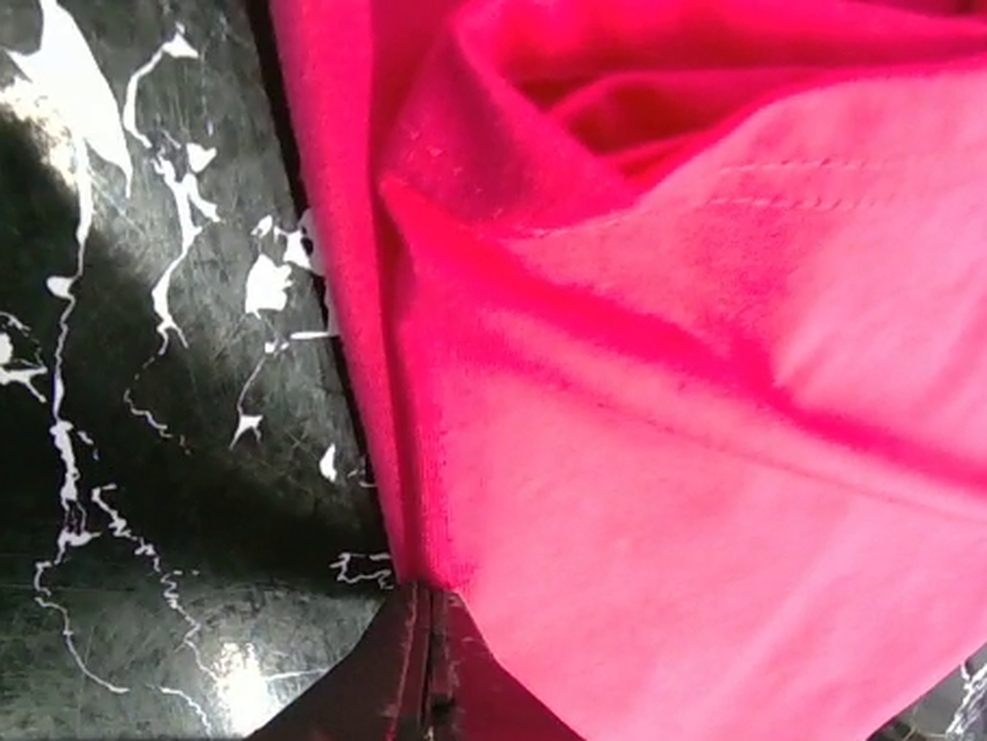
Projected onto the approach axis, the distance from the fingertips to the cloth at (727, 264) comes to 5 centimeters.
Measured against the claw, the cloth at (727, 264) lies right.
